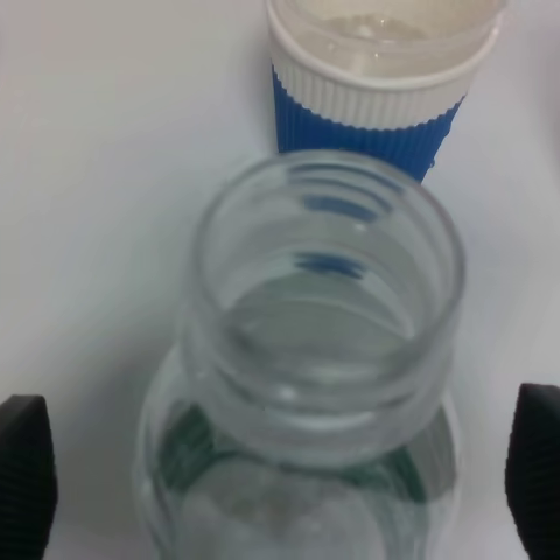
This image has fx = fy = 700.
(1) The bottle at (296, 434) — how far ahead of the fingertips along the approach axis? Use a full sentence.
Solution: Measured along the approach axis, the fingertips are short of the bottle at (296, 434) by 3.7 inches.
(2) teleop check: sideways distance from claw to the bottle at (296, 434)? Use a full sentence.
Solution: The TCP must translate sideways to align with the bottle at (296, 434), by 0.3 inches to the right.
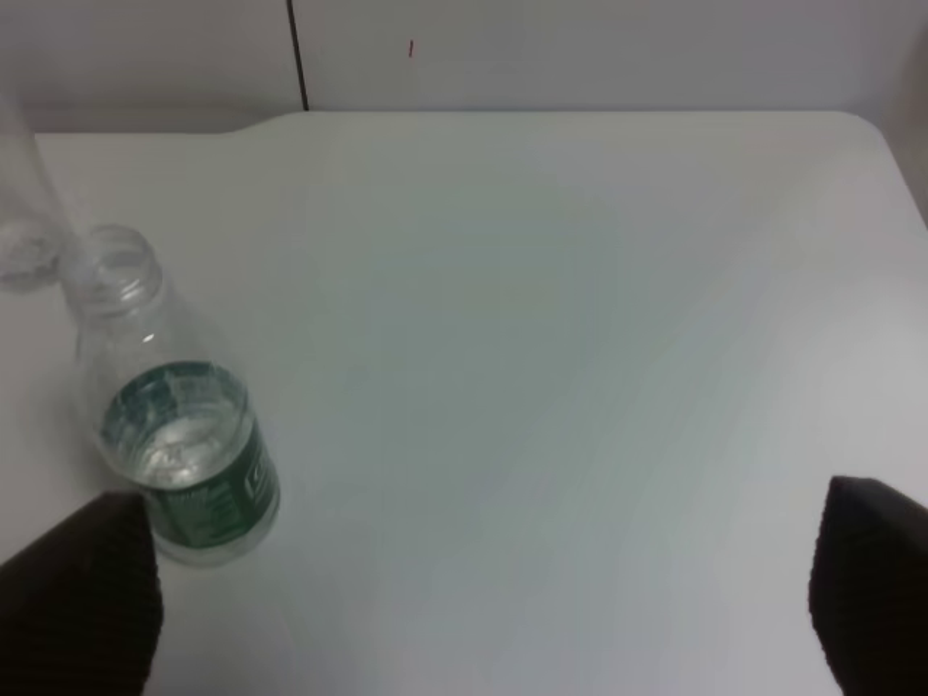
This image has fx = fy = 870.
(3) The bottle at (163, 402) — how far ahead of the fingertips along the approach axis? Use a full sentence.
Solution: Measured along the approach axis, the fingertips are short of the bottle at (163, 402) by 7.2 inches.
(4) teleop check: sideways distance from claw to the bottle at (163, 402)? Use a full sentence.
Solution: The TCP must translate sideways to align with the bottle at (163, 402), by 4.3 inches to the left.
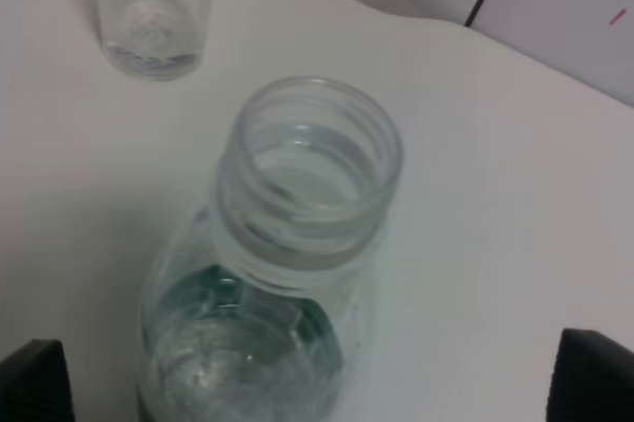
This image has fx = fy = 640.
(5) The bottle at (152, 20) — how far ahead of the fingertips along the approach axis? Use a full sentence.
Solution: Measured along the approach axis, the fingertips are short of the bottle at (152, 20) by 9.2 inches.
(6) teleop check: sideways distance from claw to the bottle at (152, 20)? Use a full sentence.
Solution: The TCP must translate sideways to align with the bottle at (152, 20), by 2.8 inches to the left.
